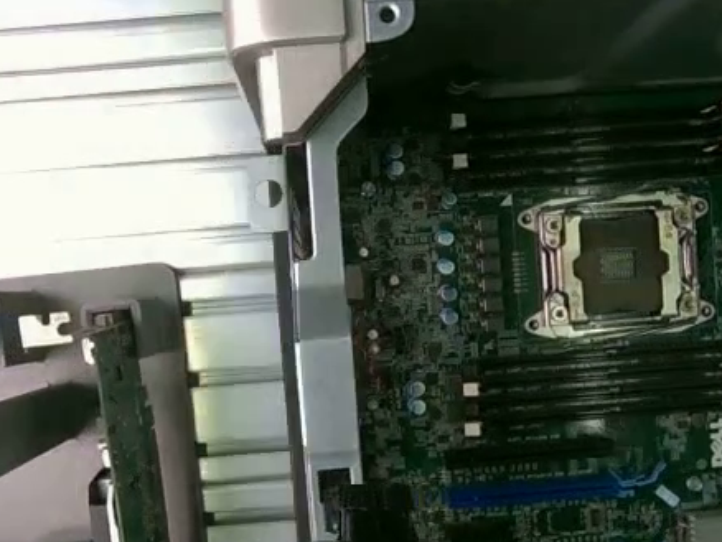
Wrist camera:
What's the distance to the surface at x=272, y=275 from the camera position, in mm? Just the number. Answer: 362
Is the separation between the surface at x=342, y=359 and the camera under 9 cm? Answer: no
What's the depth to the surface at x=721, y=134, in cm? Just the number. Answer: 34.7
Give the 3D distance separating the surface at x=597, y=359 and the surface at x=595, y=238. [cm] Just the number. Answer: 6.5
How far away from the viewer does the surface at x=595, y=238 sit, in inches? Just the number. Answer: 13.8
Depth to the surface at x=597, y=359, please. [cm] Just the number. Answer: 34.9
